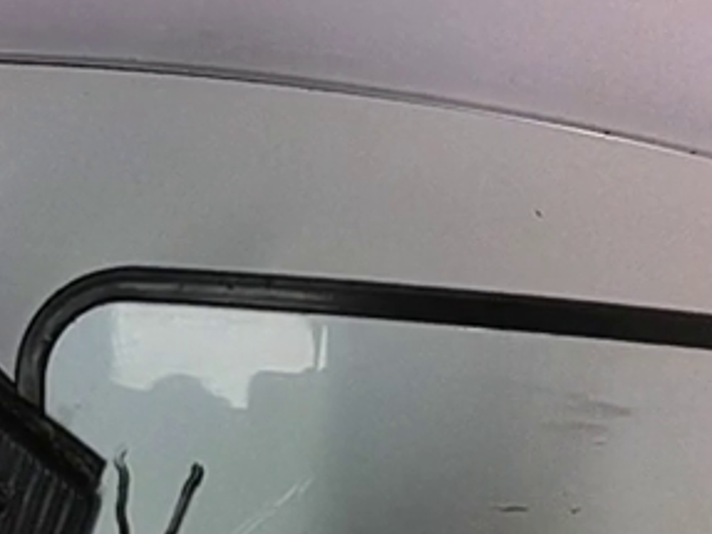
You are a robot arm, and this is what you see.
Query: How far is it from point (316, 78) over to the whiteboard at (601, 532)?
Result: 54.5cm
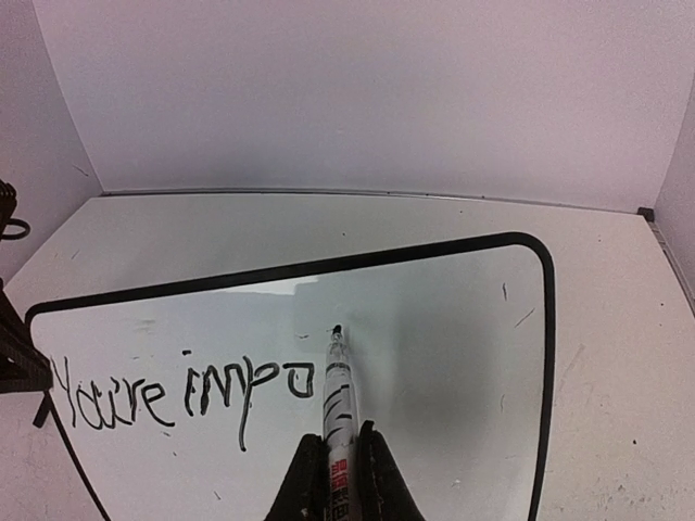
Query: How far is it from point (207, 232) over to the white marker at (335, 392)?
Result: 49.7cm
